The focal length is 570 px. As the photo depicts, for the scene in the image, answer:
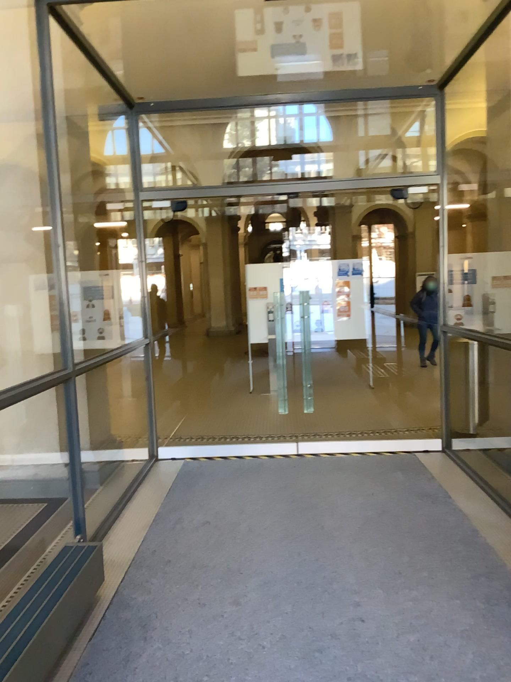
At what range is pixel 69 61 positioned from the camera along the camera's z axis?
14.4ft

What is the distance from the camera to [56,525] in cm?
375

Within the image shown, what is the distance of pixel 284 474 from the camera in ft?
15.3

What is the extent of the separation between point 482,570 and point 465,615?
0.45m

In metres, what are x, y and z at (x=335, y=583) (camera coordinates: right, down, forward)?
(0.42, 1.31, 2.96)

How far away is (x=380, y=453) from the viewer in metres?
4.91

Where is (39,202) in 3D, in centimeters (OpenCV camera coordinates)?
(-168, -103, 443)

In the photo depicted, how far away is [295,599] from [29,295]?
10.1 feet

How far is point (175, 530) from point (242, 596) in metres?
0.94

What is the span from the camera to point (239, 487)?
4.45 meters

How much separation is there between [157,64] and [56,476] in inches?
129

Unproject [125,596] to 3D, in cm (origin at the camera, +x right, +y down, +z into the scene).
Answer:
(-67, 136, 291)

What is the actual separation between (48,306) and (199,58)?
2225mm

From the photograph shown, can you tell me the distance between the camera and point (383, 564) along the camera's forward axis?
10.2 feet

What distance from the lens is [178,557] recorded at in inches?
132

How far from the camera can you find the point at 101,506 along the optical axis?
158 inches

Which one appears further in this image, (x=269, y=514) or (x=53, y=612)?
(x=269, y=514)

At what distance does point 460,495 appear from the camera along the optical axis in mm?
4004

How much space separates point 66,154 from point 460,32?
3.00 meters
